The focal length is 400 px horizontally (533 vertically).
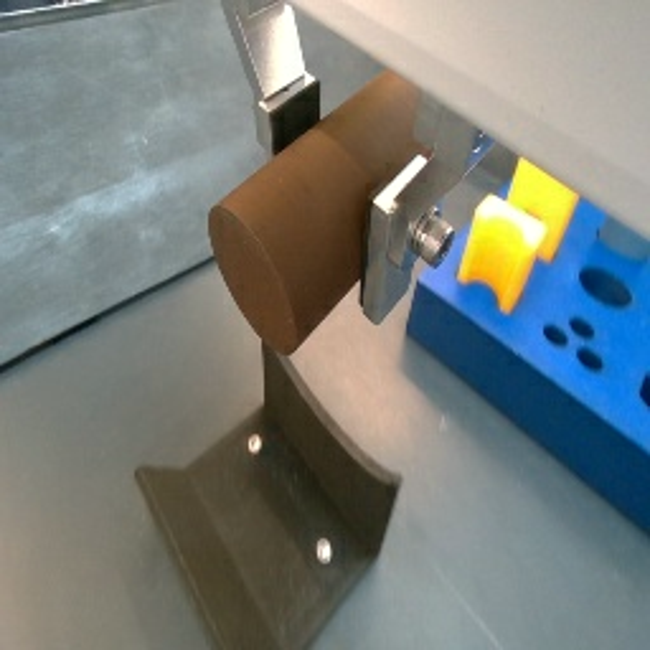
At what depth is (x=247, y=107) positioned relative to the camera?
17.54 inches

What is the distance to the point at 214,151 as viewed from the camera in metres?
0.42

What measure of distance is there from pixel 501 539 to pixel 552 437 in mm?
78

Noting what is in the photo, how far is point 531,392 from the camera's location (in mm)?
301

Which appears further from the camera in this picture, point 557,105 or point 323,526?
point 323,526

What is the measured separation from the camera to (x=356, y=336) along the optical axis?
0.37 metres

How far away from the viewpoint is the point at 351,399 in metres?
0.33

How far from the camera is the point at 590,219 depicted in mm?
408

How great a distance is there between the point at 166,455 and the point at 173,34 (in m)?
0.33

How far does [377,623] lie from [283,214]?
0.21 m

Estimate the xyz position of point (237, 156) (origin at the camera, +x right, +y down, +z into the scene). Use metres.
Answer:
(-0.088, -0.139, 0.434)

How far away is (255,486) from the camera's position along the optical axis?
0.899ft

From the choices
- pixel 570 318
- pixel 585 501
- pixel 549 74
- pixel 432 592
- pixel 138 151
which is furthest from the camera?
pixel 138 151

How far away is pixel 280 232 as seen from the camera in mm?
114

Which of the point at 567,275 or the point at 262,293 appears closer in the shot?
the point at 262,293

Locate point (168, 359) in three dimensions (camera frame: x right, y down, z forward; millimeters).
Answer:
(-128, 22, 341)

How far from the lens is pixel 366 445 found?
0.31 metres

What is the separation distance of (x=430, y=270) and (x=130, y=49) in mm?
333

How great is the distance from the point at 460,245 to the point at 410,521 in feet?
0.65

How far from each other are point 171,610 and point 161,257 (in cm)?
24.1

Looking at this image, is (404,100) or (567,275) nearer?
(404,100)

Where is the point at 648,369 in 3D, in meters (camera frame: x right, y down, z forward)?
(0.249, 0.025, 0.296)

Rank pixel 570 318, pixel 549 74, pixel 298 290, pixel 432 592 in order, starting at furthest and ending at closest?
pixel 570 318 > pixel 432 592 > pixel 298 290 > pixel 549 74
